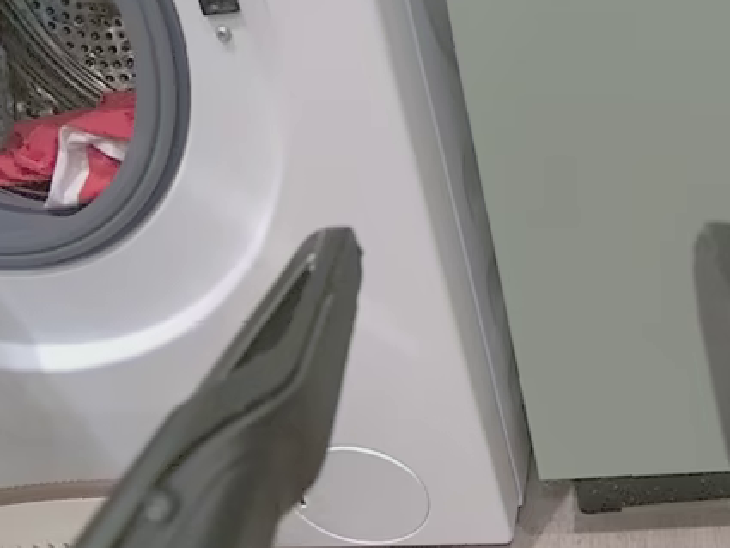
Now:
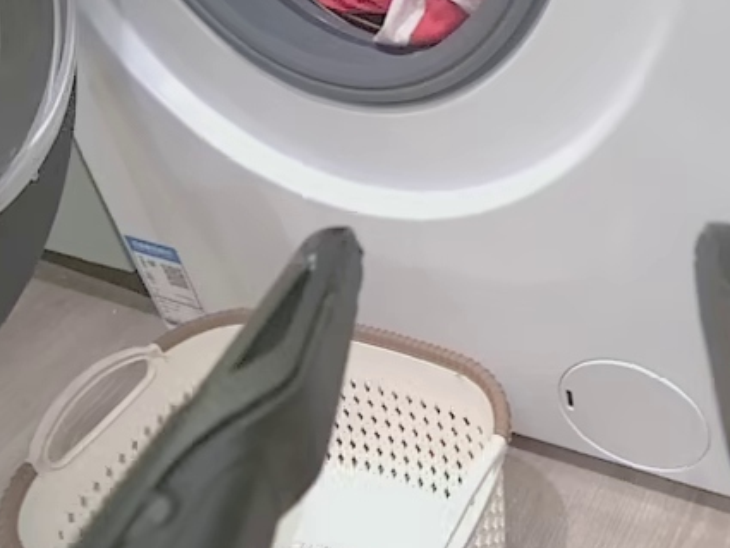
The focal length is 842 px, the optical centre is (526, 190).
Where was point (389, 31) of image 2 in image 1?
[56, 196]
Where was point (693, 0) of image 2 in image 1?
[296, 122]
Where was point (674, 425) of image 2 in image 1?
[400, 494]
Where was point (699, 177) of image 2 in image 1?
hidden
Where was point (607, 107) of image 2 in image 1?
[257, 222]
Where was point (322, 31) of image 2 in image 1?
out of view
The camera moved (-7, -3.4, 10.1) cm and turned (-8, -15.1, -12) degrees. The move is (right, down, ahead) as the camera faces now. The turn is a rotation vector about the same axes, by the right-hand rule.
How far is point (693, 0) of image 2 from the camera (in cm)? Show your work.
In image 1: (296, 122)
Lens distortion: small
Corrected for the turn = (296, 122) rotated by (8, 15.1, 12) degrees = (551, -17)
Parallax in x = 551 − 693 = -142 px
Pixels from centre = 551 − 526 = 25 px
Depth = (focal length × move right − pixels from centre × move ahead) / parallax = (842 × (-7) − 25 × 10.1) / (-142) = (-5894 − 252.5) / (-142) = -6146.5 / (-142) = 43.3 cm
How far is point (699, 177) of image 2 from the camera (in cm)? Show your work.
In image 1: hidden, so can't triangulate
Estimated depth ≈ 49.1 cm
